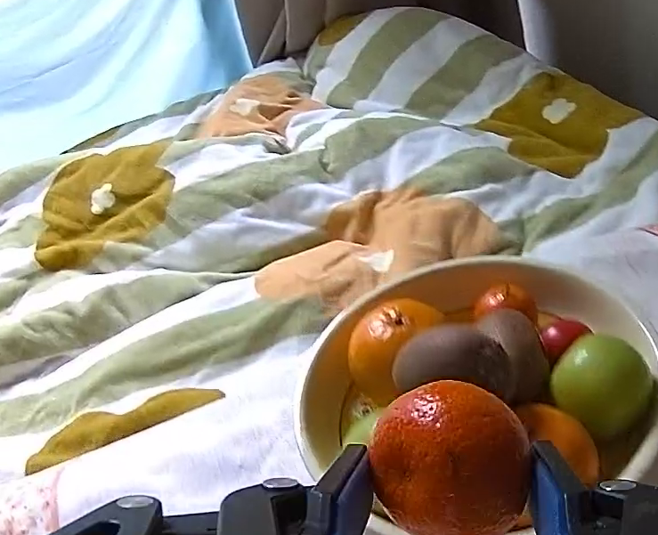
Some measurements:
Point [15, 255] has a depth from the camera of 963 millimetres.
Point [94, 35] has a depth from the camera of 1365 millimetres.
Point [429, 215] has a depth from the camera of 772 millimetres.
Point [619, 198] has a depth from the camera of 707 millimetres.
